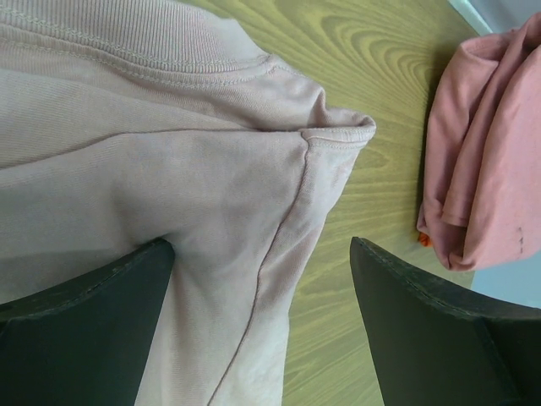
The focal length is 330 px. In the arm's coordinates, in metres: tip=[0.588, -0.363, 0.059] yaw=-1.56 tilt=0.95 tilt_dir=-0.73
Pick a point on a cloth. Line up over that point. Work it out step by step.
Cloth: at (479, 216)
Where the gripper would land: (239, 236)
Error right in the image ≈ 0.217 m
Error up in the image ≈ -0.023 m (measured in the arm's xy plane; from this camera angle, the point appears above the landing spot)
Image right, in the arm's axes = (cos(yaw), sin(yaw)) = (cos(-1.56), sin(-1.56)) = (0.011, -1.000)
Image up, in the arm's axes = (-sin(yaw), cos(yaw)) = (1.000, 0.011)
Move = error right × image right + error up × image up = 0.217 × (0.011, -1.000) + (-0.023) × (1.000, 0.011) = (-0.021, -0.217) m
Target = tip + move = (0.588, -0.363) + (-0.021, -0.217) = (0.567, -0.580) m
Length of the move = √((-0.021)² + (-0.217)²) = 0.218 m
Lined up to begin with (within 0.02 m)? 0.218 ≥ 0.02, so no
